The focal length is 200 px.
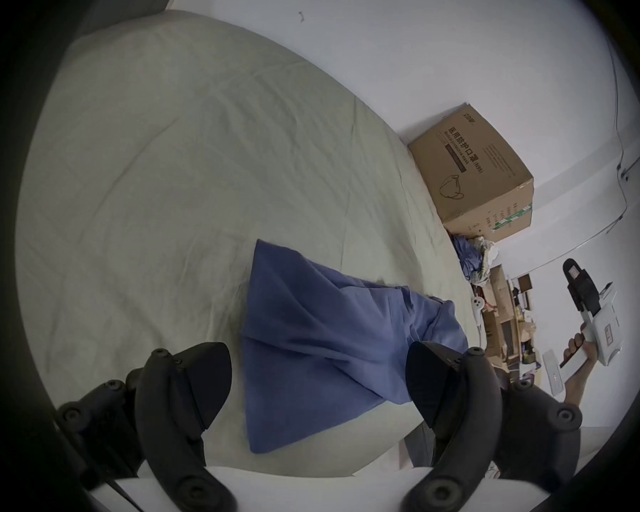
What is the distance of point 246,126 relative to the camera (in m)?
0.224

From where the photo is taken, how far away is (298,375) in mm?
153

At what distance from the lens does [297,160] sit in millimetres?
266

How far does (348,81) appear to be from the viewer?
728mm

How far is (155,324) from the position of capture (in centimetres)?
10.1

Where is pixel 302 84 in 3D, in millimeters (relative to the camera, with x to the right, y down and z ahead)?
(-47, -461, 413)

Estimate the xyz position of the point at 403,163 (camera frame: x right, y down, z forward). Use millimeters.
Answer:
(334, -370, 710)

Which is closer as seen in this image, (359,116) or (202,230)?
(202,230)

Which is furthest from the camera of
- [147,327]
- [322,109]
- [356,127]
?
[356,127]

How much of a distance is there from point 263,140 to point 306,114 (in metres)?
0.181

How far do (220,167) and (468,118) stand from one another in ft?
4.145

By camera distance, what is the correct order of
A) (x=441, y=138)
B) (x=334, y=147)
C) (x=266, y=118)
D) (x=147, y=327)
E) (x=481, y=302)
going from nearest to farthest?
(x=147, y=327) → (x=266, y=118) → (x=334, y=147) → (x=481, y=302) → (x=441, y=138)

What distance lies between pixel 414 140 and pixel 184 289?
1358 millimetres

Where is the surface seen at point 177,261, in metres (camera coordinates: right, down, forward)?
(-0.107, 0.005, 0.127)

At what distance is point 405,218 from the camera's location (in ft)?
1.499

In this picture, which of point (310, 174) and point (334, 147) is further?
point (334, 147)

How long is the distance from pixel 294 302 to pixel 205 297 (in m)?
0.073

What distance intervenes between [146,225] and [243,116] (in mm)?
206

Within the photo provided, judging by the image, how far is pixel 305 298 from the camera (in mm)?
175

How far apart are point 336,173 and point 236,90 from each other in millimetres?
227

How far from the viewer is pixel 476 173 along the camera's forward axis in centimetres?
70.3

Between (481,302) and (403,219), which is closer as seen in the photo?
(403,219)

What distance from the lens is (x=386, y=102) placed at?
827 mm
